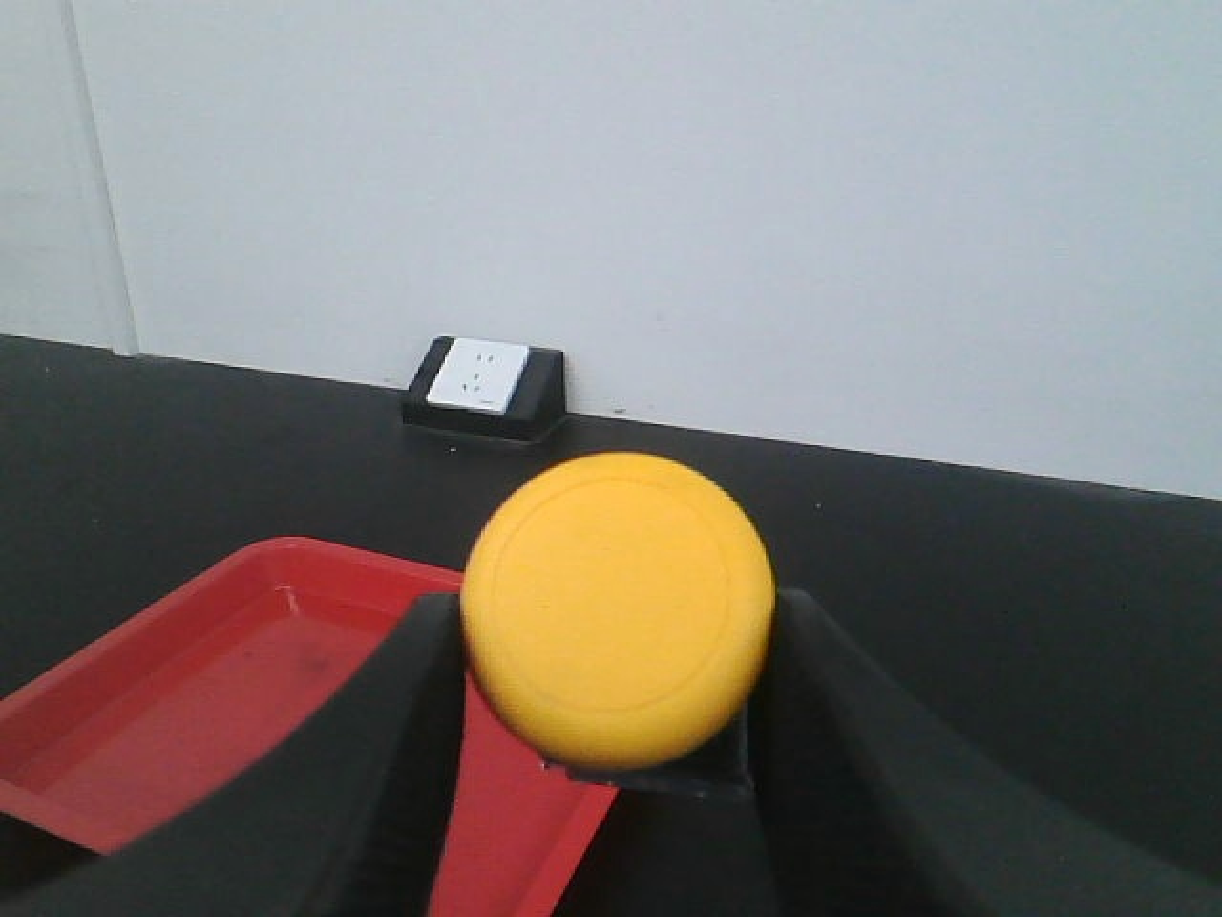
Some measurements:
Operator: Relative to the yellow-capped push-button switch, is the red tray near [146, 721] on the left or the right in the image?
Robot: left
Operator: Using the yellow-capped push-button switch as the baseline, is the red tray near [146, 721] farther from the camera or closer to it?
Robot: farther
Operator: Does the yellow-capped push-button switch measure under 3 inches across? (yes/no)
Robot: Yes
